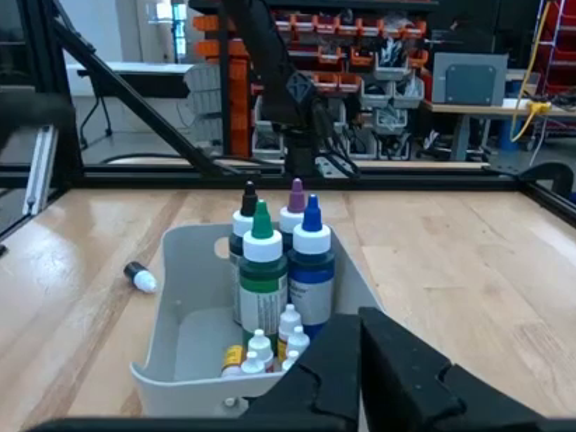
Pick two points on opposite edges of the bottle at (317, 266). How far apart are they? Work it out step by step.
Actual span: about 3.3 cm
Endpoints: (289, 266), (334, 266)
Span in the image = 334 - 289 = 45 px
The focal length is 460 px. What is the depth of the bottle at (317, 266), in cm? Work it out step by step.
Depth = focal length * actual span / span in the image = 460 * 3.3 / 45 = 33.7 cm
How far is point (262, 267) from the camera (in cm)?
31.0
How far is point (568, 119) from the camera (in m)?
2.098
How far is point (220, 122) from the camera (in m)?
2.358
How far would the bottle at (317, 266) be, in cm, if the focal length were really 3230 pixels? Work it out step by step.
Depth = focal length * actual span / span in the image = 3230 * 3.3 / 45 = 236.9 cm
